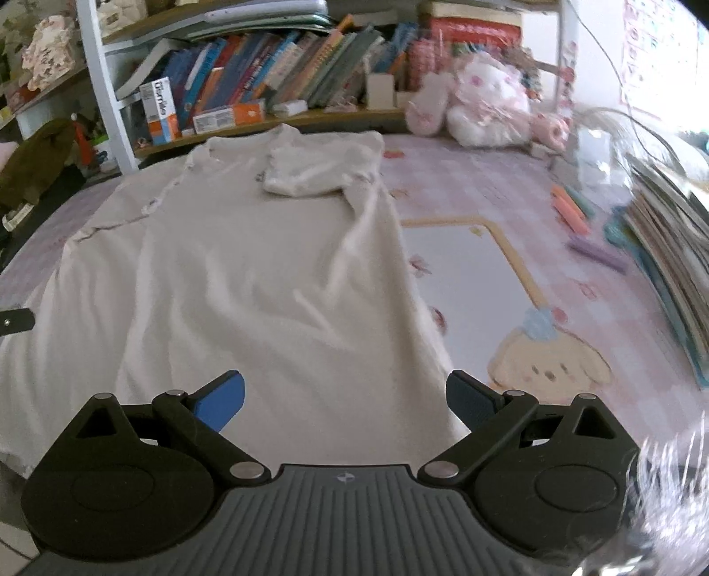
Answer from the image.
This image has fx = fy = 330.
the point at <126, 254> distance from viewpoint (millimetres) ... 339
the point at <580, 106> camera distance (millimetres) ... 486
farther from camera (the point at <369, 454> vs the point at <344, 312>) ... point at <344, 312>
real distance the point at <126, 254> to the point at <218, 177> (millimetres) ... 201
point-to-point distance the point at <118, 133>–the point at <90, 313> (millimetres) ... 497
viewer distance to the point at <218, 177> (millimetres) ... 470
